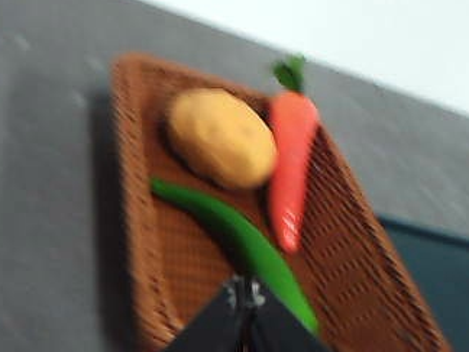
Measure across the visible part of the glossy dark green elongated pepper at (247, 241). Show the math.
Real size: about 2.6 cm
Edge pixels: (232, 259), (258, 230)
Size in the image = sqrt((258 - 232)^2 + (259 - 230)^2) = 39 px
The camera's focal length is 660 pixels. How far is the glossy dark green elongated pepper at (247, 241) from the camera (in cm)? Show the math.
Distance = focal length * real size / size in the image = 660 * 2.6 / 39 = 44.0 cm
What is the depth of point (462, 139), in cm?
89.7
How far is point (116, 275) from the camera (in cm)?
40.2
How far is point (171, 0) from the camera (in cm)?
78.6
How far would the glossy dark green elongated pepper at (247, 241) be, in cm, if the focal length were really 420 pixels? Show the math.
Distance = focal length * real size / size in the image = 420 * 2.6 / 39 = 28.0 cm
